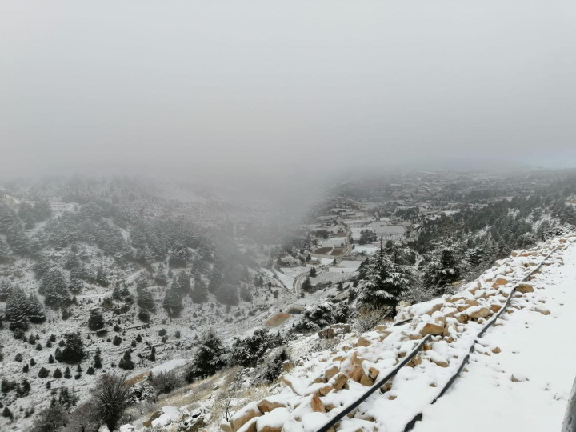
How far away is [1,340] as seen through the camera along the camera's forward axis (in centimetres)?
4731

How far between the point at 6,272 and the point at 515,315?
3458 inches

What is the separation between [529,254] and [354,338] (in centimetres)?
818

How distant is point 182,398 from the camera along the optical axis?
640 inches

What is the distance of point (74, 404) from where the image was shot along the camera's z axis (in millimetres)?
36594

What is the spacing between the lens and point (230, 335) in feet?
197

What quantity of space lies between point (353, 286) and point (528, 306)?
68128mm

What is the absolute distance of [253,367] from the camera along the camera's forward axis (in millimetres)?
19500

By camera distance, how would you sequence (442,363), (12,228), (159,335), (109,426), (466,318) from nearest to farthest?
(442,363) → (466,318) → (109,426) → (159,335) → (12,228)

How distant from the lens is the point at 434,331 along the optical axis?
469 centimetres

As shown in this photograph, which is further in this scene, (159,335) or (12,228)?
(12,228)

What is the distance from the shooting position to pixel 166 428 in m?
8.78

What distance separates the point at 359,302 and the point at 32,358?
55.1 m

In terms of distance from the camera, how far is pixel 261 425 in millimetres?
2932

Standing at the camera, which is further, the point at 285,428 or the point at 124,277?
the point at 124,277

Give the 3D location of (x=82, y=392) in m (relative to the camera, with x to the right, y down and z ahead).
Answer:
(-29.82, 25.63, 40.28)

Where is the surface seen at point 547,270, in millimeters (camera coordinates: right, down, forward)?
(8223, 1736, 8781)

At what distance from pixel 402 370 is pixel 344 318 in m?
24.1

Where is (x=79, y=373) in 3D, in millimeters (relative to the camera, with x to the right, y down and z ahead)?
(-33264, 25091, 44250)

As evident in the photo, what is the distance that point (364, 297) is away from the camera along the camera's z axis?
18.1 m

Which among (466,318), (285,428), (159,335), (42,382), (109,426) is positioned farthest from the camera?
(159,335)

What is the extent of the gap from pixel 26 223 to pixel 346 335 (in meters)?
101
